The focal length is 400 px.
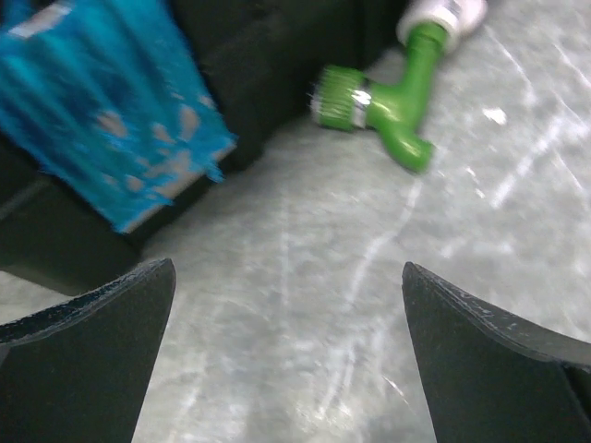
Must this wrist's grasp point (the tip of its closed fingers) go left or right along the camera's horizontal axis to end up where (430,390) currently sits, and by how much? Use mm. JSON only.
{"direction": "right", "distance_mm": 44}

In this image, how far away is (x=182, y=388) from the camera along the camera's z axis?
8.16 inches

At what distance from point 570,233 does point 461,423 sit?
0.541 feet

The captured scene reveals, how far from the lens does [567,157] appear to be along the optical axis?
0.23 meters

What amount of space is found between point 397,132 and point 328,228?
71mm

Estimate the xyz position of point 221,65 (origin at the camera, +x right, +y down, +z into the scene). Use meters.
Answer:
(-0.031, -0.064, 0.165)

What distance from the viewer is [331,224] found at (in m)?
0.24

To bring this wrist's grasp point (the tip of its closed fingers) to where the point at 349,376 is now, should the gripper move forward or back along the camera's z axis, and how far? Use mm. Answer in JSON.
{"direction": "forward", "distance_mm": 47}

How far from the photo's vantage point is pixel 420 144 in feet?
0.77

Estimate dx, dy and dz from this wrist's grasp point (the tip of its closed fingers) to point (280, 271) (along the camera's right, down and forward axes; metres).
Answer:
(-0.005, 0.011, 0.080)

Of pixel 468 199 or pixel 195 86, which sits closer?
pixel 195 86

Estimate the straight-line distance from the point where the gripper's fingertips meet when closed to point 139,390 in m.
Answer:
0.06

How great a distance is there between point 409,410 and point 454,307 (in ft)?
0.36

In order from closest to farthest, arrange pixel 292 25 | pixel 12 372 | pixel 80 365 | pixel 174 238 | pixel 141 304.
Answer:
pixel 12 372 < pixel 80 365 < pixel 141 304 < pixel 292 25 < pixel 174 238

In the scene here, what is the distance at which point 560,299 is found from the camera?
196mm

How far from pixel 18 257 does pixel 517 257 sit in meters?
0.24

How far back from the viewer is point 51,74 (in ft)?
0.42

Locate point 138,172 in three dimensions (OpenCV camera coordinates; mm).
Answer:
(-64, -20, 164)

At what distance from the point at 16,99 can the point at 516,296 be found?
228 mm

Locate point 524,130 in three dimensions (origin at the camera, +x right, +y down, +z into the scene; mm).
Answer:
(145, -58, 248)

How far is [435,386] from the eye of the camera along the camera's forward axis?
11.3 cm

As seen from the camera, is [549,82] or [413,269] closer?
[413,269]

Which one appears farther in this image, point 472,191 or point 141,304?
point 472,191

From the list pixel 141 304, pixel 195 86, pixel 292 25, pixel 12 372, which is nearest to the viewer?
pixel 12 372

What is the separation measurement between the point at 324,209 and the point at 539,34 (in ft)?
0.69

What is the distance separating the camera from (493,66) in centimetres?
27.7

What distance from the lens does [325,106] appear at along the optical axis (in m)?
0.25
